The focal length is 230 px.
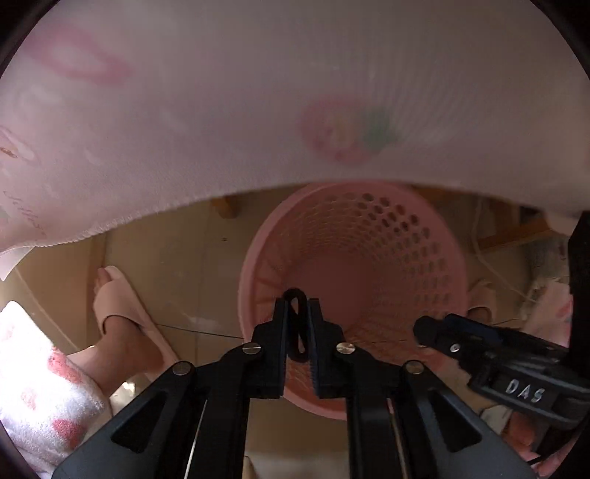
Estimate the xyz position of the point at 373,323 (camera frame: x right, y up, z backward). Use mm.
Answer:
(135, -131, -352)

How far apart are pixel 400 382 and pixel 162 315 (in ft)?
1.399

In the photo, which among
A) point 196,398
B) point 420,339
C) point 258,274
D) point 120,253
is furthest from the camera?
point 120,253

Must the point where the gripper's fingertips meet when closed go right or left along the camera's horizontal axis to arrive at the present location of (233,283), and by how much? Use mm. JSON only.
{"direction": "left", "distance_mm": 108}

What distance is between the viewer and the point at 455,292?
0.667 ft

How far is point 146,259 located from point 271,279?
0.934 feet

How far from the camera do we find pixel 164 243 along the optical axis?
0.391 m

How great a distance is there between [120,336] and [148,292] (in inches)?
4.74

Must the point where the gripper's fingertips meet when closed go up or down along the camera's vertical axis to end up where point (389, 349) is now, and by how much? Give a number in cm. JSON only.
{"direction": "down", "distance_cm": 11.1}

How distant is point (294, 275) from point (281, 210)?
21.2cm

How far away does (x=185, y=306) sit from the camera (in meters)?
0.376

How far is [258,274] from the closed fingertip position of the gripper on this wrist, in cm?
8.1

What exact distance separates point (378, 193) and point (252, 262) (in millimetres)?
143

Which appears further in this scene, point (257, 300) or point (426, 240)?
point (426, 240)

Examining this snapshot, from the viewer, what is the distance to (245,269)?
18.3 cm

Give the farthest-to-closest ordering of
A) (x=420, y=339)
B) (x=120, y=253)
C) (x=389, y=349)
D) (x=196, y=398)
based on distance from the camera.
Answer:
(x=120, y=253)
(x=389, y=349)
(x=420, y=339)
(x=196, y=398)

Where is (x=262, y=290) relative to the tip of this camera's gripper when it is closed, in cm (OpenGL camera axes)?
(-3.2, -1.0, -9.8)

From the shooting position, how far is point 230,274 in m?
0.396

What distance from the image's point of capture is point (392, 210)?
0.238 meters

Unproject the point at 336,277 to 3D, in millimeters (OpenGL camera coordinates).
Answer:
(77, -57, -404)

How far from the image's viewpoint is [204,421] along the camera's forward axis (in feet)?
0.140

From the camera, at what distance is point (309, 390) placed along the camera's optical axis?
0.635 feet

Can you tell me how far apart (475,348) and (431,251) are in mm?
172

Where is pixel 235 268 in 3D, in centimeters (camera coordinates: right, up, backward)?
(-10.5, -4.0, -39.9)

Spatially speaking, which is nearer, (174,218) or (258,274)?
(258,274)

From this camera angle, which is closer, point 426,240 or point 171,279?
point 426,240

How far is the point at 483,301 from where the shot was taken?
1.224 feet
